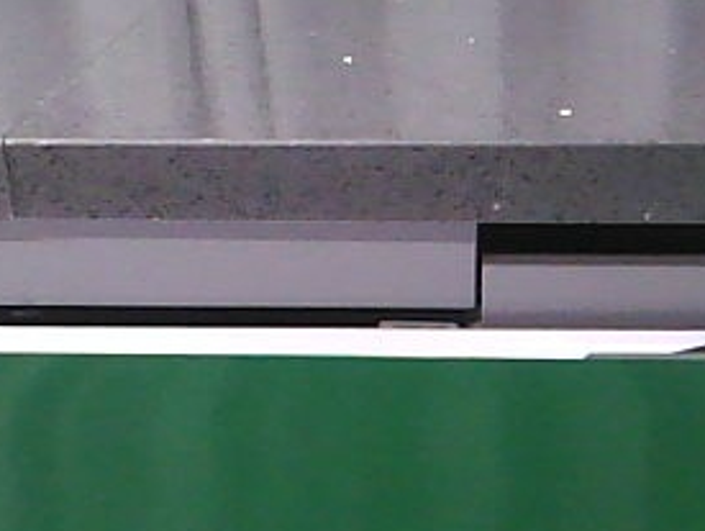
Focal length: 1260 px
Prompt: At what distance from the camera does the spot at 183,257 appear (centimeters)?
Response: Approx. 61.5 centimeters.

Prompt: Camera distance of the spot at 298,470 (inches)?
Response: Approx. 14.3 inches.

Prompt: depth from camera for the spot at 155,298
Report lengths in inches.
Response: Approx. 24.6 inches.

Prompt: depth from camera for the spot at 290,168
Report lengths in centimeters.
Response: Approx. 58.1 centimeters.

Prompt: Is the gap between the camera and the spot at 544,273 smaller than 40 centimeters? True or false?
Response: False.

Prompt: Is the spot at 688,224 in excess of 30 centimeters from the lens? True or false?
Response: True.

